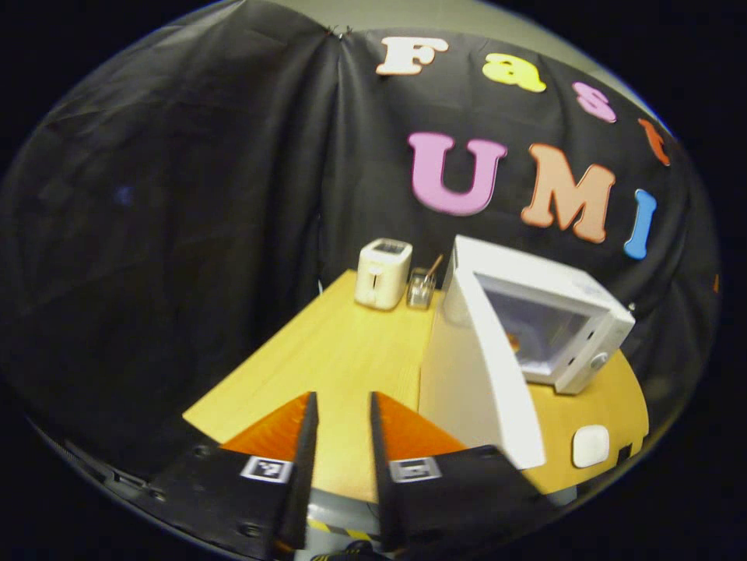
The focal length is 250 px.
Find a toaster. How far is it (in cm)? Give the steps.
Pixel: (382, 272)
Opposite edges: (358, 269), (406, 279)
Span in pixels = √((406 - 358)² + (279 - 269)²) = 49 px
True span ≈ 13.2 cm
Distance from the camera = focal length × true span / span in pixels = 250 × 13.2 / 49 = 67.3 cm
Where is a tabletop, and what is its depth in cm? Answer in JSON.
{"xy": [331, 351], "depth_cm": 50.4}
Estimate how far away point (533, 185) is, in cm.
56.8
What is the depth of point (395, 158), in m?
0.73
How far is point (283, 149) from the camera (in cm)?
64.2
